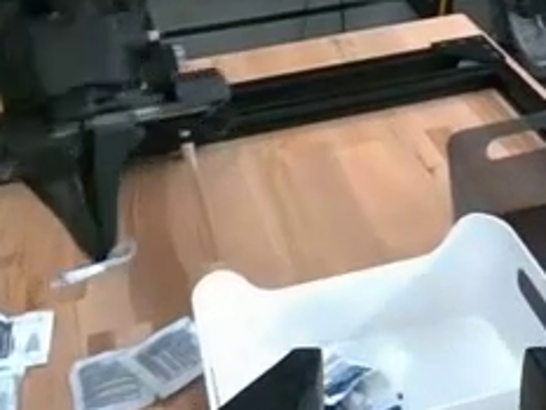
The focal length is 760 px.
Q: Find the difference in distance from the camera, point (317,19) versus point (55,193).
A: About 2.617m
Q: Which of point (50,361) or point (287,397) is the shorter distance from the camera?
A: Point (287,397)
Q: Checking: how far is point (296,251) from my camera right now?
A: About 0.581m
